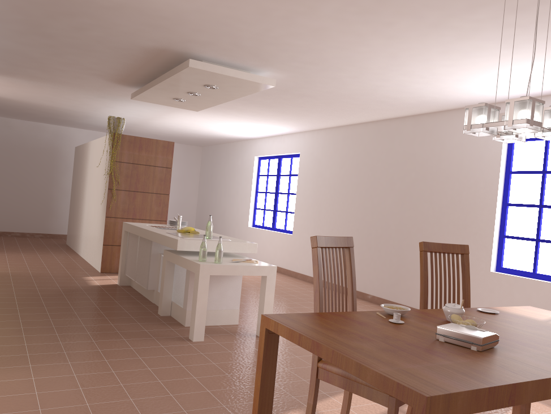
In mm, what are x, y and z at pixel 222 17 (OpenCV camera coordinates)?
(-385, -1363, 3626)

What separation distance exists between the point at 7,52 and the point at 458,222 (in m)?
5.17

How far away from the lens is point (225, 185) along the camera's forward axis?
37.3 feet

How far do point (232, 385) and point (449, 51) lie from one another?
9.60 ft

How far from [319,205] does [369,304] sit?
204cm

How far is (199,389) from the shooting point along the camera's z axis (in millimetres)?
3133

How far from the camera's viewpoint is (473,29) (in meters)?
3.39

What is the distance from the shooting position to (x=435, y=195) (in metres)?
5.98

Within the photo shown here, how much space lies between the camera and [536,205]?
4.97 m

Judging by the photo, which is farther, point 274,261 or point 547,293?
point 274,261

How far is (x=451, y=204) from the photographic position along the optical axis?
227 inches

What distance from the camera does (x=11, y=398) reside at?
2.75 meters

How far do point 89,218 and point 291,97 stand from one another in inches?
167

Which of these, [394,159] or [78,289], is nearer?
[78,289]

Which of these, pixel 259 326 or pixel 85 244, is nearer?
pixel 259 326

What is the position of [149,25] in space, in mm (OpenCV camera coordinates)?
(-987, -1420, 3947)

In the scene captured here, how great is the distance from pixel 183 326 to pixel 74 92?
161 inches

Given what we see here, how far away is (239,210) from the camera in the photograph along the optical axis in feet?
34.8

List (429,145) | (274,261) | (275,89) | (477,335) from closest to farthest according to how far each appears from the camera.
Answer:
1. (477,335)
2. (275,89)
3. (429,145)
4. (274,261)

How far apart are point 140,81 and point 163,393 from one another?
4046 millimetres

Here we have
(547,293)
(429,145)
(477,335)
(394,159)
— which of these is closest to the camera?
(477,335)

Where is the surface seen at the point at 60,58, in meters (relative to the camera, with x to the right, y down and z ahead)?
(-2.23, -1.54, 5.21)

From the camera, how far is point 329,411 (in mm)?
2975
